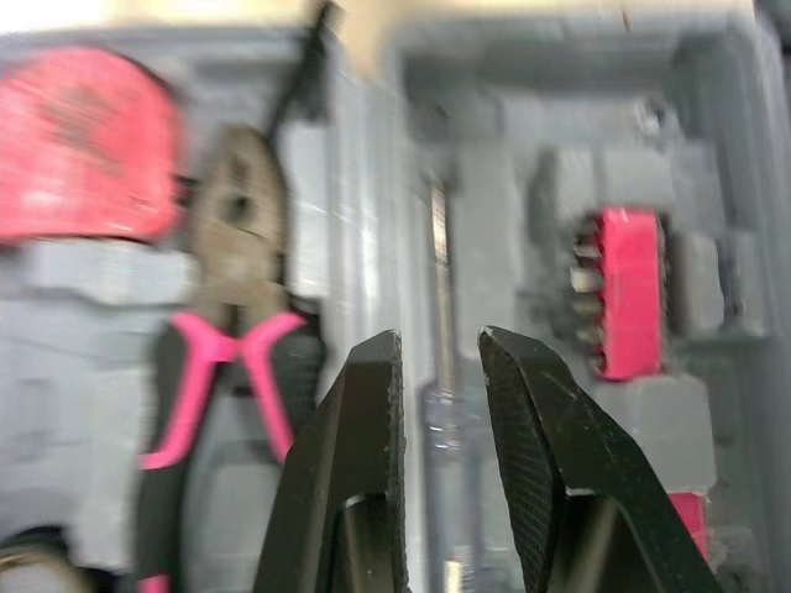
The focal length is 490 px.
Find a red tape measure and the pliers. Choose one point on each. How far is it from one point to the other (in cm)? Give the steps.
Red tape measure: pixel (74, 142), depth ~ 13.8 cm
Pliers: pixel (236, 297), depth ~ 13.5 cm
Gap across the image ~ 6.6 cm
Depth gap = 13.8 - 13.5 = 0.3 cm
Distance = sqrt(gap across the image**2 + depth gap**2) = sqrt(6.6**2 + 0.3**2) = 6.6 cm
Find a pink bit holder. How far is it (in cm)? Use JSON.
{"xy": [627, 290], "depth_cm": 13.3}
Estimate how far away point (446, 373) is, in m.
0.14
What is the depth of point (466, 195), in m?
0.14
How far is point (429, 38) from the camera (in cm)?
14.2
